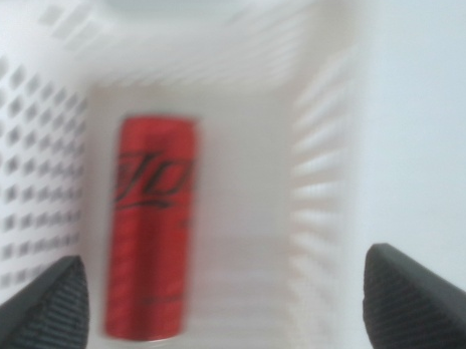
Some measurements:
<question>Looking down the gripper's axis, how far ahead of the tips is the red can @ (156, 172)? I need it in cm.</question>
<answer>15.7 centimeters</answer>
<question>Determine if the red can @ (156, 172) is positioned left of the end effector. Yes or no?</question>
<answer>Yes</answer>
